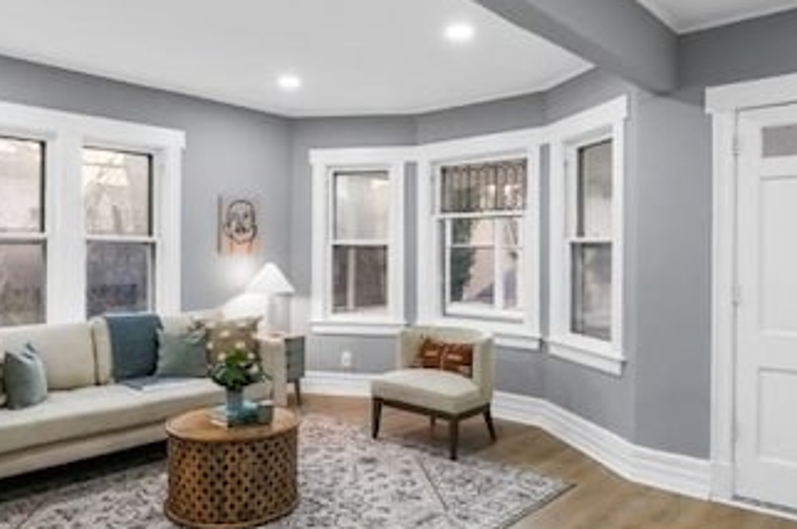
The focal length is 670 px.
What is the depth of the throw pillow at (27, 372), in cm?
371.9
